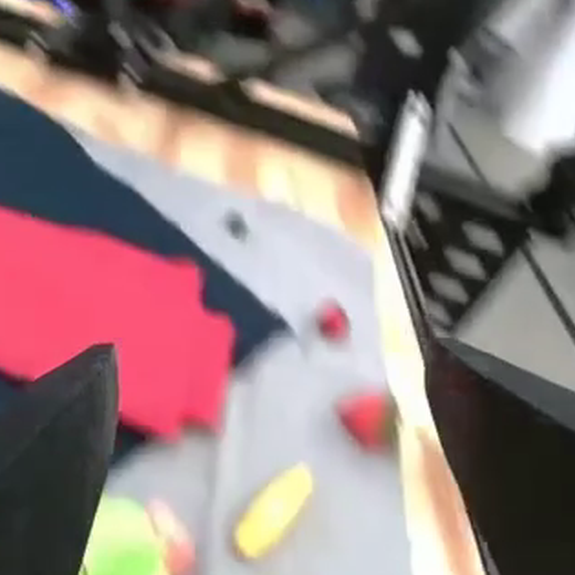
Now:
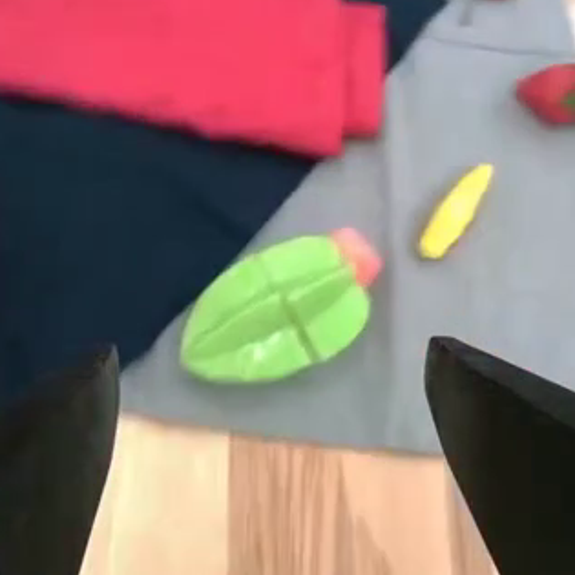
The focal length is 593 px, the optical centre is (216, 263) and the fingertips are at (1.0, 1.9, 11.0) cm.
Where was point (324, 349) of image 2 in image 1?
out of view
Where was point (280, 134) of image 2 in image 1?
[122, 408]
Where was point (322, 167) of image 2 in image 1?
[157, 450]
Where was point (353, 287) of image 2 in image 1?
[160, 573]
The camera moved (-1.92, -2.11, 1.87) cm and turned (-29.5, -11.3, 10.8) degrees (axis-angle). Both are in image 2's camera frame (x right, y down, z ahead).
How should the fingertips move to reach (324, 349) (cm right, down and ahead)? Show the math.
Match in image 1: out of view, so can't triangulate
Depth by eye ≈ 24.4 cm
Right of the camera = (x − centre x) × depth / focal length = (324 − 216) × 24.4 / 593 = 4.4 cm
Down from the camera = (y − centre y) × depth / focal length = (349 − 263) × 24.4 / 593 = 3.5 cm
From the fingertips = (right, down, depth) − fingertips = (4.4, 3.5, 24.4) − (1.0, 1.9, 11.0) = (3.4, 1.6, 13.4) cm
Would the fingertips close on that exact spot? no
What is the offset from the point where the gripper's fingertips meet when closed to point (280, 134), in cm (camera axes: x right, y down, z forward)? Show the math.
Match in image 1: (122, 408)
Lens distortion: small
Corrected for the turn = (122, 408) rotated by (29.5, 11.3, -10.8) degrees = (241, 100)
Disparity in x = 241 − 280 = -39 px
Pixels from centre = 241 − 216 = 25 px
Depth = (focal length × move right − pixels from centre × move ahead) / disparity = (593 × (-1.92) − 25 × 1.87) / (-39) = (-1138.56 − 46.75) / (-39) = -1185.31 / (-39) = 30.4 cm
Right of the camera = (x − centre x) × depth / focal length = (280 − 216) × 30.4 / 593 = 3.3 cm
Down from the camera = (y − centre y) × depth / focal length = (134 − 263) × 30.4 / 593 = -6.6 cm
From the fingertips = (right, down, depth) − fingertips = (3.3, -6.6, 30.4) − (1.0, 1.9, 11.0) = (2.3, -8.5, 19.4) cm
Would the fingertips close on that exact spot? no
